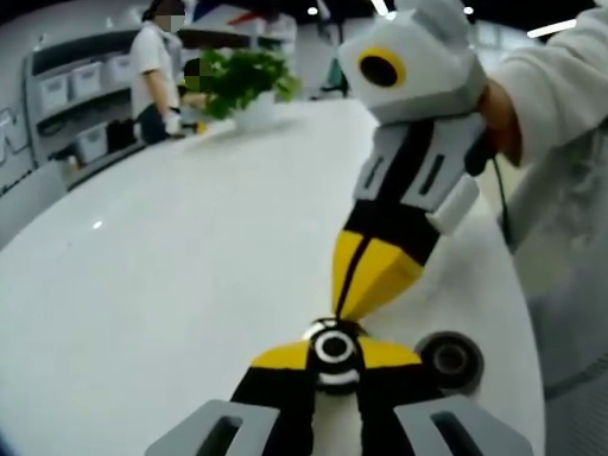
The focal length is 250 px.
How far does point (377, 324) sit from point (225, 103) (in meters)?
0.748

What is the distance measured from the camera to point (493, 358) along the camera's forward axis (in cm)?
10.8

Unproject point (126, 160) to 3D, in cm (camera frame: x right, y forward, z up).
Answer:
(-77.2, 86.6, 28.1)

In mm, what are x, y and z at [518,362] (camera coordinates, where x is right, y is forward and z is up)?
(131, 97, -86)

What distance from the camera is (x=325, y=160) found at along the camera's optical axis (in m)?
0.434

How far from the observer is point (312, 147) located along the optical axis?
518 mm

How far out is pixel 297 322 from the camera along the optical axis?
6.38 inches

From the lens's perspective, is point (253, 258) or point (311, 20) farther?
point (311, 20)

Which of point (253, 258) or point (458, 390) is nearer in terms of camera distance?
point (458, 390)

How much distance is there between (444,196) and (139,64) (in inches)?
54.69

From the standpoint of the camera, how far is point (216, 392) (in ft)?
0.397

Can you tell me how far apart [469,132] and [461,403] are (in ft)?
0.404

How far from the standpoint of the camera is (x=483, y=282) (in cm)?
16.0

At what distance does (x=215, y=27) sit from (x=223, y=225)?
2.903 m

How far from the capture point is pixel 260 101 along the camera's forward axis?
0.704 metres

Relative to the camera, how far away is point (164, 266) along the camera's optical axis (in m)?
0.230

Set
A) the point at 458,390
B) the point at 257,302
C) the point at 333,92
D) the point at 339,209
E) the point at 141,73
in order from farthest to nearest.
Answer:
the point at 333,92
the point at 141,73
the point at 339,209
the point at 257,302
the point at 458,390

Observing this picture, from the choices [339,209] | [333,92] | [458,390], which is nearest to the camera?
[458,390]

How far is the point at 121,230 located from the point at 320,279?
32.0 centimetres

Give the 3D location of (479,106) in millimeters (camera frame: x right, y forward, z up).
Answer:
(104, 112, 74)

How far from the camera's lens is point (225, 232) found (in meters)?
0.271

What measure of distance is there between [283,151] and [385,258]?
45.2 centimetres

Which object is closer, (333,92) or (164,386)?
(164,386)
